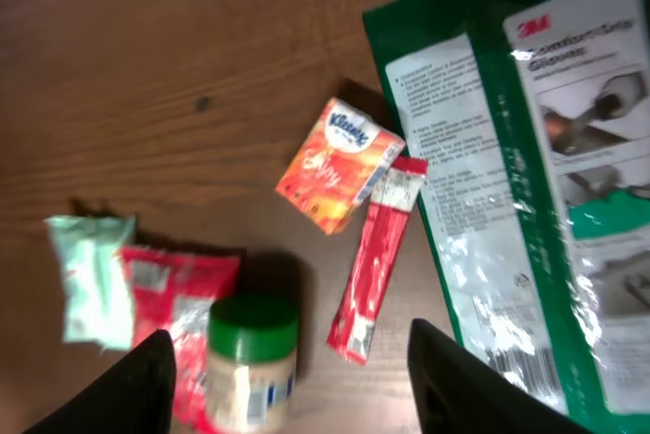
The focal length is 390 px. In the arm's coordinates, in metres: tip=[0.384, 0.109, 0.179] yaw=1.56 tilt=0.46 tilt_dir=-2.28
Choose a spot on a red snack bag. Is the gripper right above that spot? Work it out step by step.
Red snack bag: at (396, 191)
Spot straight below the gripper: (378, 232)
Error right in the image ≈ 0.011 m
Error up in the image ≈ 0.028 m
Image right, in the arm's axes = (cos(yaw), sin(yaw)) = (cos(1.56), sin(1.56)) = (0.011, 1.000)
Image up, in the arm's axes = (-sin(yaw), cos(yaw)) = (-1.000, 0.011)
Move = error right × image right + error up × image up = 0.011 × (0.011, 1.000) + 0.028 × (-1.000, 0.011) = (-0.028, 0.011) m
Target = tip + move = (0.384, 0.109) + (-0.028, 0.011) = (0.356, 0.120) m
Distance to move = √((-0.028)² + 0.011²) = 0.030 m
Lined up (within 0.02 m)? 0.030 ≥ 0.02, so no
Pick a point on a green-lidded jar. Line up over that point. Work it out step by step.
Green-lidded jar: at (254, 318)
Spot straight below the gripper: (378, 232)
Error right in the image ≈ -0.079 m
Error up in the image ≈ -0.062 m
Image right, in the arm's axes = (cos(yaw), sin(yaw)) = (cos(1.56), sin(1.56)) = (0.011, 1.000)
Image up, in the arm's axes = (-sin(yaw), cos(yaw)) = (-1.000, 0.011)
Move = error right × image right + error up × image up = -0.079 × (0.011, 1.000) + (-0.062) × (-1.000, 0.011) = (0.061, -0.080) m
Target = tip + move = (0.384, 0.109) + (0.061, -0.080) = (0.445, 0.029) m
Distance to move = √(0.061² + (-0.080)²) = 0.101 m
Lined up before the move (within 0.02 m)? 0.101 ≥ 0.02, so no
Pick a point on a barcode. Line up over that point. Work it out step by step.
Barcode: at (149, 273)
Spot straight below the gripper: (378, 232)
Error right in the image ≈ -0.183 m
Error up in the image ≈ -0.045 m
Image right, in the arm's axes = (cos(yaw), sin(yaw)) = (cos(1.56), sin(1.56)) = (0.011, 1.000)
Image up, in the arm's axes = (-sin(yaw), cos(yaw)) = (-1.000, 0.011)
Move = error right × image right + error up × image up = -0.183 × (0.011, 1.000) + (-0.045) × (-1.000, 0.011) = (0.043, -0.183) m
Target = tip + move = (0.384, 0.109) + (0.043, -0.183) = (0.427, -0.074) m
Distance to move = √(0.043² + (-0.183)²) = 0.188 m
Lined up before the move (within 0.02 m)? 0.188 ≥ 0.02, so no
